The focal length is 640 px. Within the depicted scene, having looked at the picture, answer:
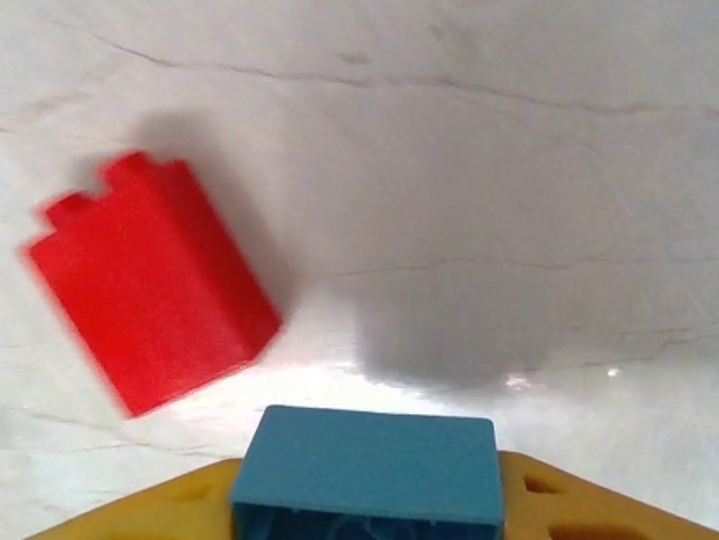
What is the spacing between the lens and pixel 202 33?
4.38 inches

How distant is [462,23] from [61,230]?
0.077m

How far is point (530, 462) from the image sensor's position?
0.287 ft

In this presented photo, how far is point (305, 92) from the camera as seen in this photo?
11.1 centimetres

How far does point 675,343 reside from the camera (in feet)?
0.360

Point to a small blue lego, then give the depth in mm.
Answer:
(367, 467), 79 mm

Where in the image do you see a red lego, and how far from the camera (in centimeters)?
[152, 281], 11.1 centimeters

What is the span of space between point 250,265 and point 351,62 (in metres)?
0.042

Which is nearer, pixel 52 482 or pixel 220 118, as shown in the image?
pixel 220 118

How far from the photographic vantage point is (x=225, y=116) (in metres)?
0.115

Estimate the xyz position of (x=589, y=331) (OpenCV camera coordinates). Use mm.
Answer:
(40, 11, 113)

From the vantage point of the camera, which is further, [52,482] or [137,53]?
[52,482]

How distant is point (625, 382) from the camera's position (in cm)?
11.4

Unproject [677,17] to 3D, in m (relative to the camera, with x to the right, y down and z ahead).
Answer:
(0.048, -0.038, 0.095)

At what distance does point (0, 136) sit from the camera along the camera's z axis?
12.7cm

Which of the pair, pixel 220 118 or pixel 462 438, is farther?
pixel 220 118

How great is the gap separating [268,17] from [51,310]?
7.8 centimetres

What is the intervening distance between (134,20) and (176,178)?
0.097 feet

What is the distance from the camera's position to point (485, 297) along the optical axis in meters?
0.115
